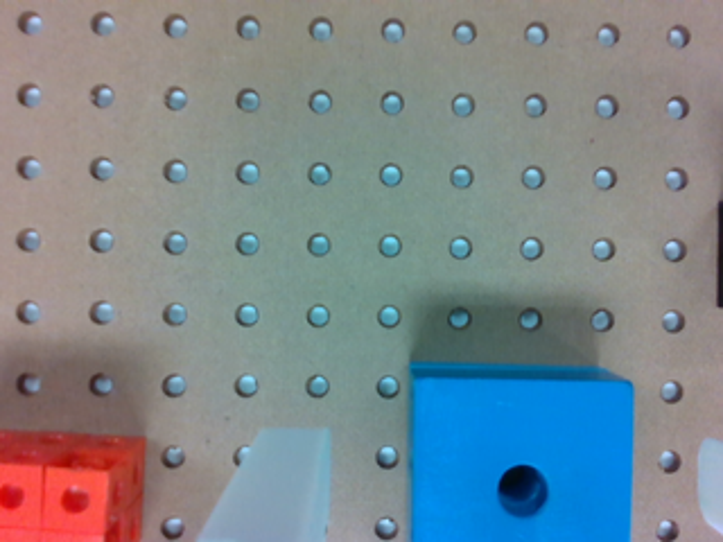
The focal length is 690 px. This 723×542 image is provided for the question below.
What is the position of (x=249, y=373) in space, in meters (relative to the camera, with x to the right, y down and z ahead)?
(-0.040, 0.037, 0.246)

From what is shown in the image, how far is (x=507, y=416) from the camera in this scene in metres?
0.218

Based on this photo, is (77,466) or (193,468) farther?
(193,468)

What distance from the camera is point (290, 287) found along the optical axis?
9.69 inches

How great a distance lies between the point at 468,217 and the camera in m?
0.247

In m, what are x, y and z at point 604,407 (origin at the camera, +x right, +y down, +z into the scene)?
(0.075, 0.043, 0.218)

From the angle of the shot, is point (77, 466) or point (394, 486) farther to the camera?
point (394, 486)

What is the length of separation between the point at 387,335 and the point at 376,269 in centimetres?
2.4

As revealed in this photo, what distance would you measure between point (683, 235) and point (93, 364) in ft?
0.701

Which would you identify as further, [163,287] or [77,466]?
[163,287]

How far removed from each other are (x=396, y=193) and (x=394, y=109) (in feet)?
0.098

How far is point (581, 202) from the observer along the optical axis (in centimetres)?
24.8

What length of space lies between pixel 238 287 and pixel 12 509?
0.096 m

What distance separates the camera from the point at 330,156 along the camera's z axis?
0.806 feet

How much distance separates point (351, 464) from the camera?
0.812ft

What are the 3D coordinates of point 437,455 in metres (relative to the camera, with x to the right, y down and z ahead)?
(0.023, 0.058, 0.217)

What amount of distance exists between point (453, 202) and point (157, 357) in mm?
118

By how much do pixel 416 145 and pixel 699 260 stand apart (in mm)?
109

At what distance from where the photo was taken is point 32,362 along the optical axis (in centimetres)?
24.5

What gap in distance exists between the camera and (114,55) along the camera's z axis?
0.244m

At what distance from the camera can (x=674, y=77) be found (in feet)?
0.813
